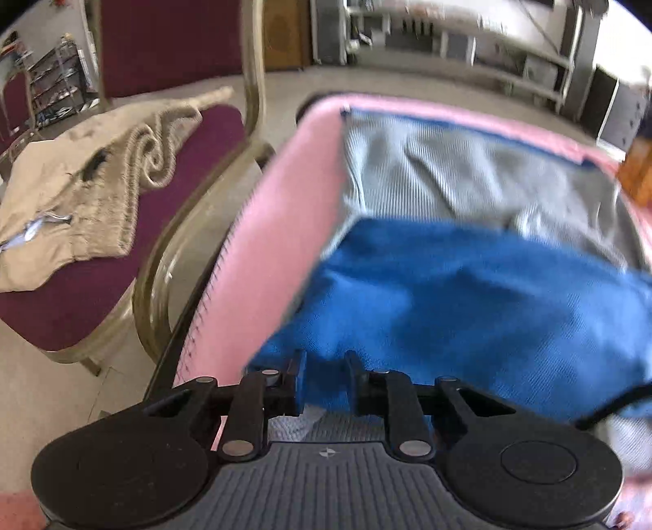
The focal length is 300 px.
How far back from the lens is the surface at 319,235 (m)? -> 0.248 meters
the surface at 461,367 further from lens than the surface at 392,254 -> no
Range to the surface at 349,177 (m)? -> 0.278 meters
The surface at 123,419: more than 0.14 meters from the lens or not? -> no
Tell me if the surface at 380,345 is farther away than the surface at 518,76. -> no
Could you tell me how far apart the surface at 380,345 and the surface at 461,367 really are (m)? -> 0.048 meters
